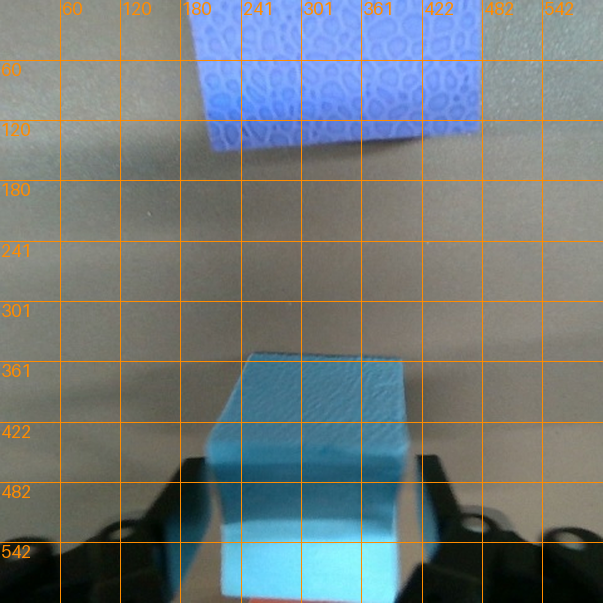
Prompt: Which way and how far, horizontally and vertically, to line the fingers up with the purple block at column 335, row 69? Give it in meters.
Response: 0.009 m to the right; 0.113 m up

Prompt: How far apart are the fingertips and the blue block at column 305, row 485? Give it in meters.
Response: 0.028 m

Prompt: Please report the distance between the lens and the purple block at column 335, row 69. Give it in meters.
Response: 0.096 m

